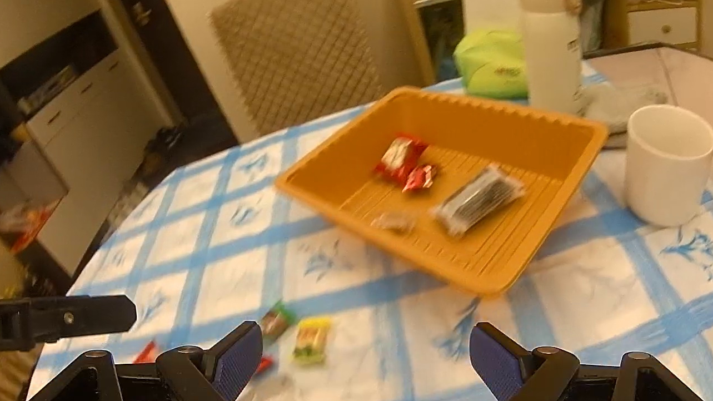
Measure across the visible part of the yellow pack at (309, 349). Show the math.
Real span ≈ 4.3 cm
Edges: (307, 367), (315, 318)
Span in the image = sqrt((315 - 307)^2 + (367 - 318)^2) = 50 px
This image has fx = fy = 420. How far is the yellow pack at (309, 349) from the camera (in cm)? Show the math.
Depth = focal length * real span / span in the image = 420 * 4.3 / 50 = 36.1 cm
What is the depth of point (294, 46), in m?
1.122
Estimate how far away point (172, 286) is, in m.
0.460
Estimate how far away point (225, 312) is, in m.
0.402
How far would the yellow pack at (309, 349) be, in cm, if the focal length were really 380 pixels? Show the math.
Depth = focal length * real span / span in the image = 380 * 4.3 / 50 = 32.7 cm
